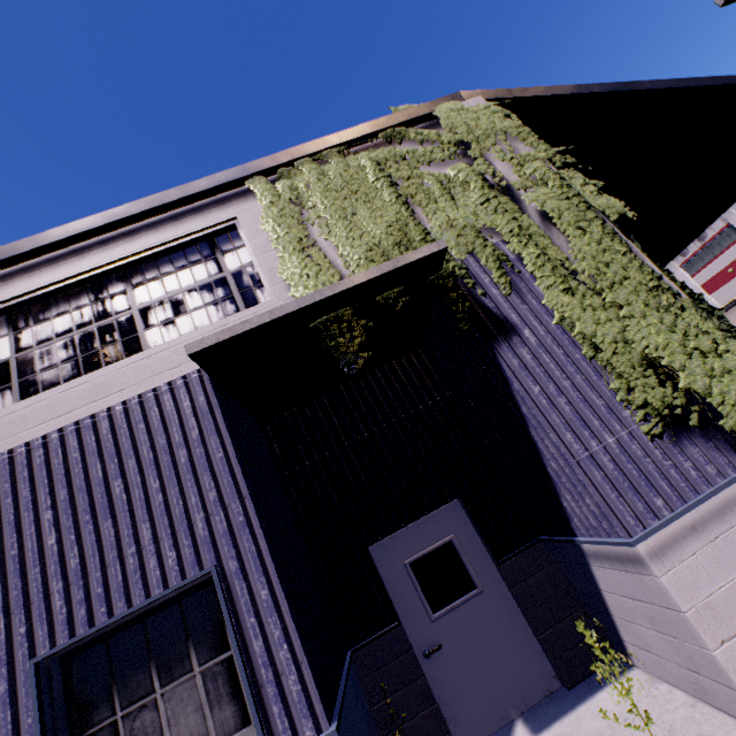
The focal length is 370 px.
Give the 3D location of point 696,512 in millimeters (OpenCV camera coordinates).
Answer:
(3062, 1346, 3432)

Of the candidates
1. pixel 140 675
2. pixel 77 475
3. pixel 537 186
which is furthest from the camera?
pixel 537 186

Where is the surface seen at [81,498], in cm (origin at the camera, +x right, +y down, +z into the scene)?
(-279, 127, 358)

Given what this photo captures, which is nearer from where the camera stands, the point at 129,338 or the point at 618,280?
the point at 618,280

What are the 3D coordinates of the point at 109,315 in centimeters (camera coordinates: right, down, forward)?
(-323, -65, 460)

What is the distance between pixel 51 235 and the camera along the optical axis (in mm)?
4766

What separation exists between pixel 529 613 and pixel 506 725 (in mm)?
1264

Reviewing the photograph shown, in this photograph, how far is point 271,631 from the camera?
3.12 m

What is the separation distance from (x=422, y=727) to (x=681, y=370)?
195 inches

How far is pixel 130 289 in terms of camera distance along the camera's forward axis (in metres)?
4.76

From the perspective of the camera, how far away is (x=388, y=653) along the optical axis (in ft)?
15.3

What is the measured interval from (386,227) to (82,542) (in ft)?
15.4

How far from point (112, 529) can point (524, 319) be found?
15.8 ft

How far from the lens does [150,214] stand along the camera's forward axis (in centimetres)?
503

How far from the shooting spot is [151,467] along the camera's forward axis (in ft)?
12.1

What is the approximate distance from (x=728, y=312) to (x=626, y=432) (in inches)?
587

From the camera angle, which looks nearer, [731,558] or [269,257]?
[731,558]

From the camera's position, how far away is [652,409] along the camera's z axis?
377cm

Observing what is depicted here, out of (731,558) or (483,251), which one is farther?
(483,251)

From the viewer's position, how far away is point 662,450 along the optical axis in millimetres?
3666

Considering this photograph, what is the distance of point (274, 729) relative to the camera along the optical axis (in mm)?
2857

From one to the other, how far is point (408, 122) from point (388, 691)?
25.7ft

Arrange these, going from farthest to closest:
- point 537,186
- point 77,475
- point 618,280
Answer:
point 537,186
point 618,280
point 77,475
